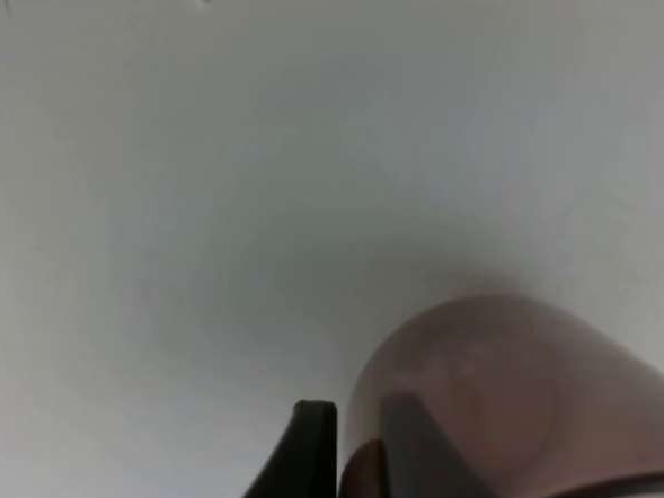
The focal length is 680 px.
Please verify whether the lens is less than 220mm from the point at (162, 61).
A) Yes
B) No
A
Calculate the distance from the point at (478, 108) to the point at (8, 109).
A) 262mm
B) 98mm
C) 427mm
D) 160mm
B
I'm wondering how far the point at (521, 49) is from the point at (162, 61).
A) 756mm
B) 77mm
C) 352mm
D) 164mm
B
What depth does the camera see the point at (478, 108) at?
A) 150mm
B) 71mm
A
For the log: distance between the point at (55, 150) and the point at (178, 25)?
A) 74mm
B) 36mm
C) 153mm
D) 18mm
B
Depth of the point at (10, 32) from the viewer?
A) 140mm
B) 1205mm
C) 287mm
D) 588mm
A
